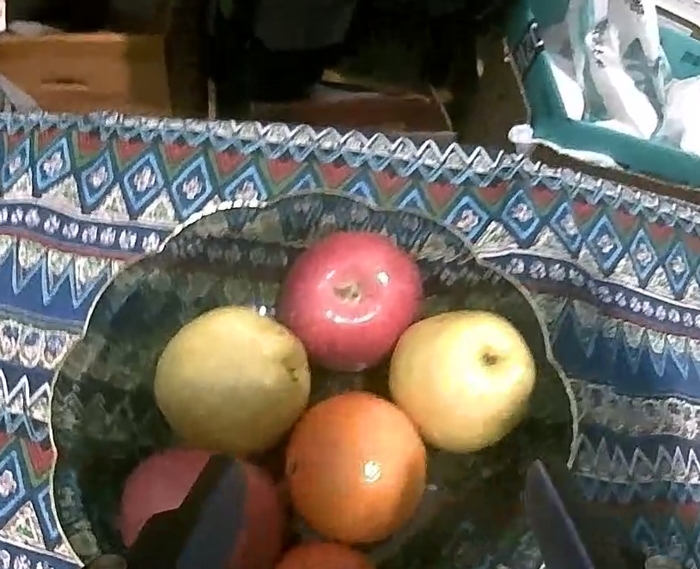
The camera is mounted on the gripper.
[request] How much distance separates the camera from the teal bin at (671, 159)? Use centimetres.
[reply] 47
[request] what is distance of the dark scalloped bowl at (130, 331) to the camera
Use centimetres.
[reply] 27
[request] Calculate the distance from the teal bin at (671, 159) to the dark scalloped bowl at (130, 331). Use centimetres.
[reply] 52
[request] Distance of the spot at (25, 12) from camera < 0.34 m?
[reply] No.
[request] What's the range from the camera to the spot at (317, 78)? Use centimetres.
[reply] 79
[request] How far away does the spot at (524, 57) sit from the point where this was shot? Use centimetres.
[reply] 52
